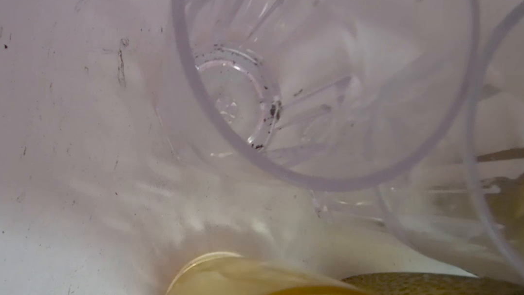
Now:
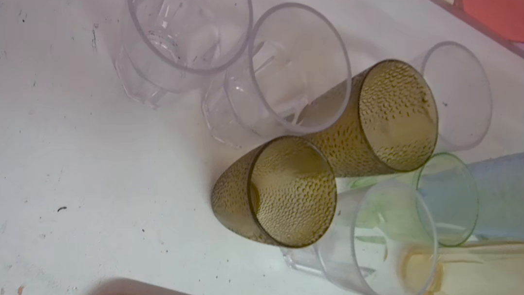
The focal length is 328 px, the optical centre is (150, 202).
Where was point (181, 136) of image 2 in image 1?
[265, 219]
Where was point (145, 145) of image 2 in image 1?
[205, 239]
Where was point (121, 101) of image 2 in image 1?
[165, 167]
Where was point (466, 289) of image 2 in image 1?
out of view
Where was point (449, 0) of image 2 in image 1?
out of view
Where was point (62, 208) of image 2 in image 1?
out of view
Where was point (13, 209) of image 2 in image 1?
out of view
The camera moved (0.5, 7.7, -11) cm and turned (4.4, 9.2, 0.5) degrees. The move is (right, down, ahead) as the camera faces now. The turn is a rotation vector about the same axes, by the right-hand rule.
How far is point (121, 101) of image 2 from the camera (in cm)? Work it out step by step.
Match in image 1: (165, 167)
Lens distortion: small, but non-square pixels can throw off triangulation
Depth by eye ≈ 27.9 cm
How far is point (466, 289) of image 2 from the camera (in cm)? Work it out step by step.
Match in image 1: out of view, so can't triangulate
Depth by eye ≈ 28.9 cm
